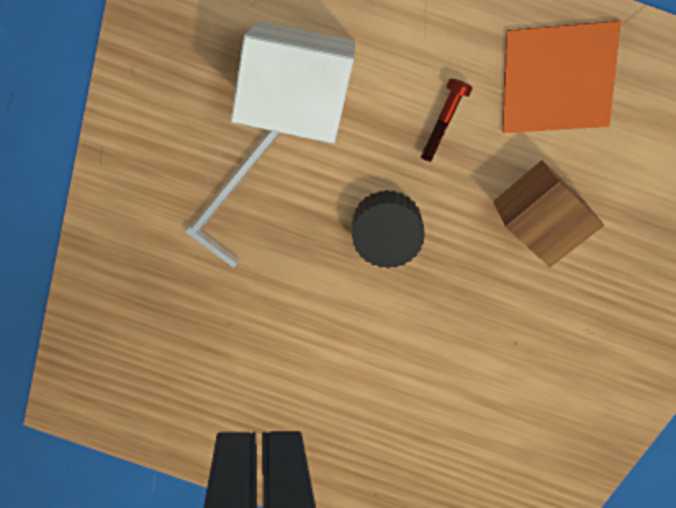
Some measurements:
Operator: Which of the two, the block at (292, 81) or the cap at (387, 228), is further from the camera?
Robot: the cap
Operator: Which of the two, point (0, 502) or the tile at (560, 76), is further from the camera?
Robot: point (0, 502)
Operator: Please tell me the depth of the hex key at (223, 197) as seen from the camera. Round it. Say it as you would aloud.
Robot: thirty-two centimetres
